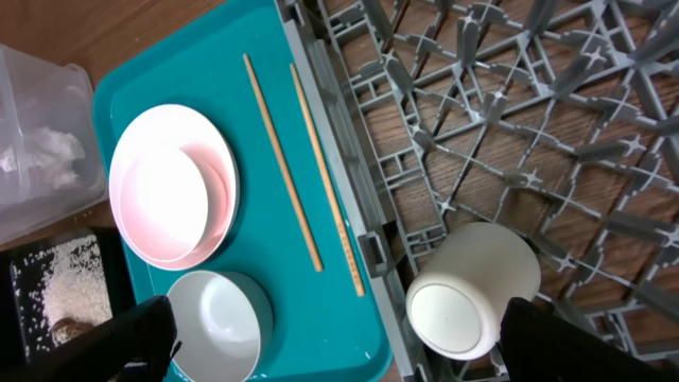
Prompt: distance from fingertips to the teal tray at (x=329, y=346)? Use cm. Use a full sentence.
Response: The distance from the fingertips to the teal tray is 28.0 cm.

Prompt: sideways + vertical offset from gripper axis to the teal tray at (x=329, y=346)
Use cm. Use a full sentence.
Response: To line the gripper up with the teal tray at (x=329, y=346) in its own frame, it should move 0.8 cm to the left and 21.6 cm down.

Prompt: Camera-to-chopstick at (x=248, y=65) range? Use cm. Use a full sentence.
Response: The estimated depth of the chopstick at (x=248, y=65) from the camera is 36.6 cm.

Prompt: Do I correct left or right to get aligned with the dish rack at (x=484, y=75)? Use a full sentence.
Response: The side of the gripper that the dish rack is on is the right.

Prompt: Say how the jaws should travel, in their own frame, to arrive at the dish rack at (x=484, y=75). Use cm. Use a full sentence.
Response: The hand-frame displacement from the fingertips to the dish rack at (x=484, y=75) is 12.1 cm to the right, 3.9 cm up and 22.7 cm forward.

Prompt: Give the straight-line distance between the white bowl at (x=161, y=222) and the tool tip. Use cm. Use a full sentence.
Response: The distance separating the white bowl at (x=161, y=222) from the fingertips is 36.4 cm.

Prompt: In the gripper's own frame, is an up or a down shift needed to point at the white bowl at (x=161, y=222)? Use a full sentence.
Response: In the gripper's own frame, the vertical direction toward the white bowl at (x=161, y=222) is down.

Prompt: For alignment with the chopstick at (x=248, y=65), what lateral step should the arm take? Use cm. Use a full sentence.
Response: The side-to-side move that centers the gripper on the chopstick at (x=248, y=65) is 9.6 cm to the left.

